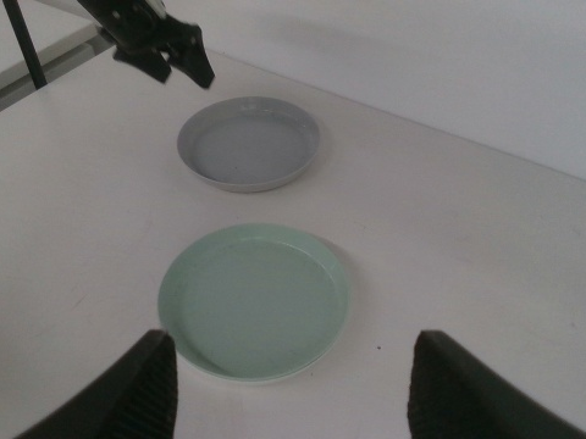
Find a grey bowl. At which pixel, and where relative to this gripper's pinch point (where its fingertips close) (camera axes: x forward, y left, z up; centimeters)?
(247, 144), offset (60.0, 6.0, 13.1)

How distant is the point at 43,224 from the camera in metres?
0.625

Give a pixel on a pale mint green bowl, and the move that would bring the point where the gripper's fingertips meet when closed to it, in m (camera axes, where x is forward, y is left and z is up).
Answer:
[255, 299], offset (0.423, 0.036, -0.046)

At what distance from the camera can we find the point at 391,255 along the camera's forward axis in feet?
1.916

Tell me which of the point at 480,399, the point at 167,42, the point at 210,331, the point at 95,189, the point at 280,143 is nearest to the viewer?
the point at 480,399

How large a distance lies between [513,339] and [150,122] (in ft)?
1.728

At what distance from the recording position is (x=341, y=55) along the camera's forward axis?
759 millimetres

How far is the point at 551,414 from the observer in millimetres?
86

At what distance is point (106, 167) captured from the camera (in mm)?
694

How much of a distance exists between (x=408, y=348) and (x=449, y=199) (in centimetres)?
20.8

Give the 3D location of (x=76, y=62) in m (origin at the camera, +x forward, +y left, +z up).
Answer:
(1.006, 0.402, 0.291)

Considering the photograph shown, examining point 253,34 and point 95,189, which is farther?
point 253,34

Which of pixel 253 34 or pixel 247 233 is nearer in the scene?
pixel 247 233

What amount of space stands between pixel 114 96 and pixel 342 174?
14.74 inches

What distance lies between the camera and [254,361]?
19.47 inches

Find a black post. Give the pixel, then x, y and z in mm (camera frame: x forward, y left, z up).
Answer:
[26, 44], at (818, 404, 266)

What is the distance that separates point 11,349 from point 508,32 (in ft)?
2.001

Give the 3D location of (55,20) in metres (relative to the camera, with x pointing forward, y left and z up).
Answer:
(1.009, 0.442, 0.372)

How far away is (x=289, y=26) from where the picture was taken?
773 millimetres

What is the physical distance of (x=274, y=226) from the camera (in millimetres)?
588
